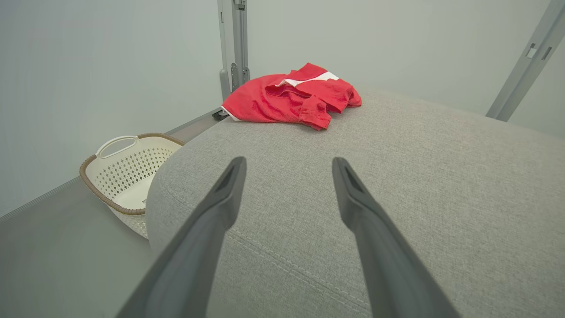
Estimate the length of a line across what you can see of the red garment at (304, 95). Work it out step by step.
Real size ≈ 22.6 cm
Edge pixels: (239, 87), (361, 102)
Apparent size = √((361 − 239)² + (102 − 87)²) = 123 px
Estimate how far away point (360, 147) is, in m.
0.302
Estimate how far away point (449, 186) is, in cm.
24.8
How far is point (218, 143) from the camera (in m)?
0.316
